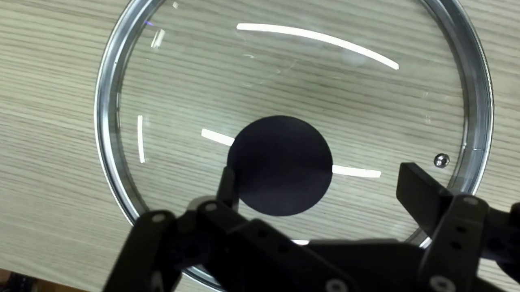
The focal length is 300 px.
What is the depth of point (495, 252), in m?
0.12
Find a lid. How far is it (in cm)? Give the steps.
Location: (363, 67)
Edges: (96, 121), (491, 121)
Size in pixels = 491 - 96 = 395 px
Physical size ~ 28.4 cm
Distance from the camera = focal length * physical size / size in pixels = 300 * 28.4 / 395 = 21.6 cm
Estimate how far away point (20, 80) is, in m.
0.24
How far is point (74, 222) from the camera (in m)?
0.27
